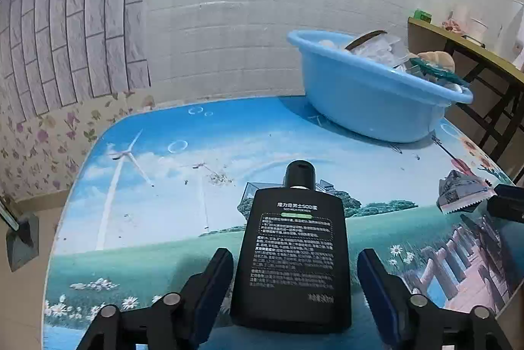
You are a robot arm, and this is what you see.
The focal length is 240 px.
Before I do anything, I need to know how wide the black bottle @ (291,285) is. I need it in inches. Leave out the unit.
2.3
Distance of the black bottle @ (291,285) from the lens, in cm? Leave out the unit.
10.7
